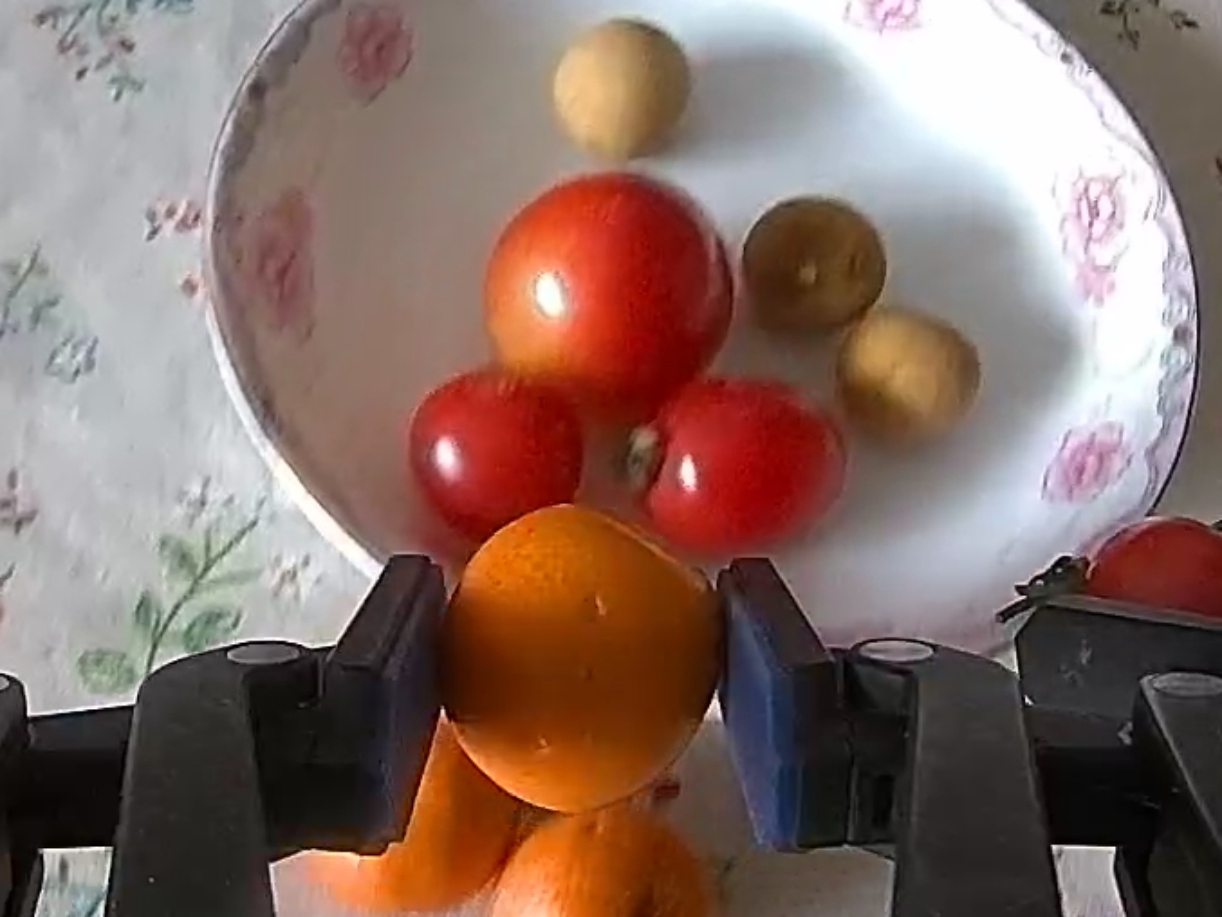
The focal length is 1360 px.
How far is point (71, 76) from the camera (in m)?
0.281
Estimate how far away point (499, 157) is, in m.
0.268
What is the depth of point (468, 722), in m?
0.134
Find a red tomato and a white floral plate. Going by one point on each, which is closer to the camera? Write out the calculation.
Red tomato: pixel (611, 289), depth ≈ 21.3 cm
White floral plate: pixel (861, 69), depth ≈ 28.8 cm
Depths: 21.3 < 28.8
Answer: red tomato
